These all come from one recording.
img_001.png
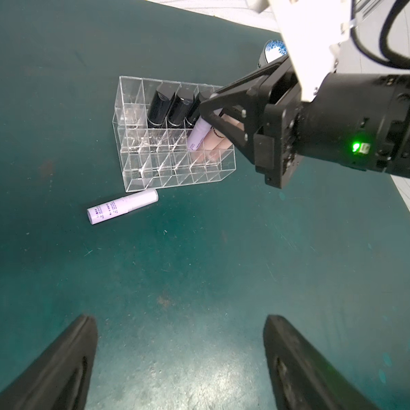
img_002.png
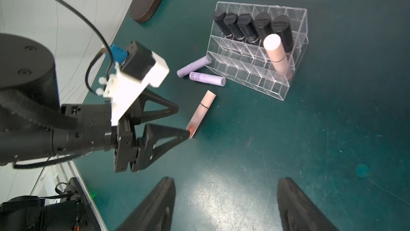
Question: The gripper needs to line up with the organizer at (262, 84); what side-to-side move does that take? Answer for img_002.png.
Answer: right 6.6 centimetres

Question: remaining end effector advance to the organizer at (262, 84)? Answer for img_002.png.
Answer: 19.4 centimetres

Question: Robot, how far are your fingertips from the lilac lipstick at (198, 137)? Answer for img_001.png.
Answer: 19.0 centimetres

